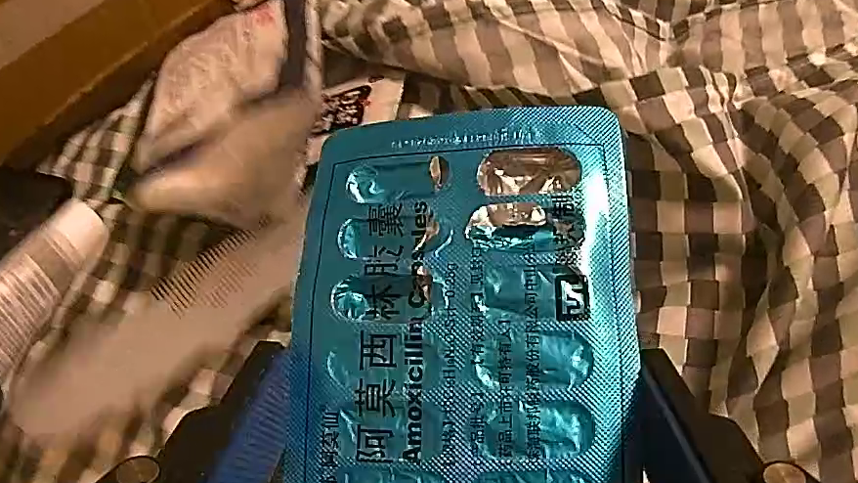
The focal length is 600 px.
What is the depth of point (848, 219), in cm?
15.9
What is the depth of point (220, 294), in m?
0.217
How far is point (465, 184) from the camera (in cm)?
12.3
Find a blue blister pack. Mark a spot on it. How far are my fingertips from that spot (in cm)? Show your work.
Where the fingertips would meet: pixel (467, 358), depth: about 12.9 cm
Blue blister pack: pixel (464, 302), depth: about 11.2 cm
Forward = object depth - fingertip depth = 11.2 - 12.9 = -1.7 cm
Right of the fingertips: about -0.1 cm
Down from the fingertips: about -1.6 cm
Distance = sqrt(forward^2 + right^2 + down^2) = sqrt((-1.7)^2 + (-0.1)^2 + (-1.6)^2) = 2.3 cm
